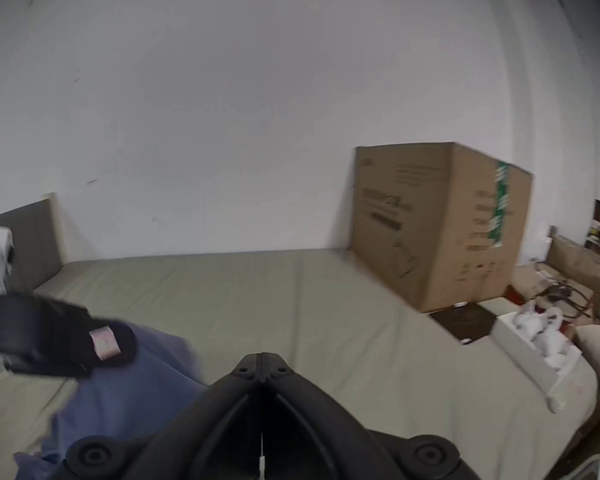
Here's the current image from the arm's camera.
Input: Where along the depth axis is the point at (392, 223), counting from the camera? Round it.
Output: 85 cm.
Input: Which has the larger depth value, the point at (293, 161) or the point at (96, 298)?
Output: The point at (293, 161).
Input: How far back from the lens is the point at (347, 182)? Round it.
Output: 113 cm.
Input: Which is at less depth: the point at (83, 256) or the point at (197, 310)?
Output: The point at (197, 310).
Input: please estimate depth for the point at (348, 370)
Round it.
Output: 45 cm.
